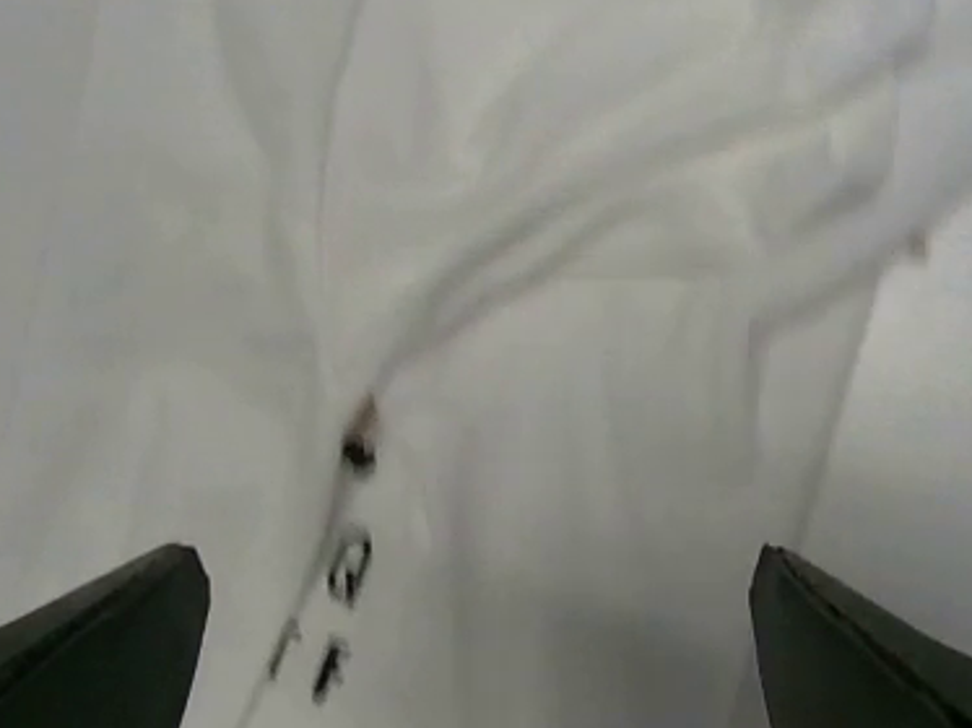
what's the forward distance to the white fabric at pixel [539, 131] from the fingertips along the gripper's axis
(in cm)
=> roughly 17.8 centimetres
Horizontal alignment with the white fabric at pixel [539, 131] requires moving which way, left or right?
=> right
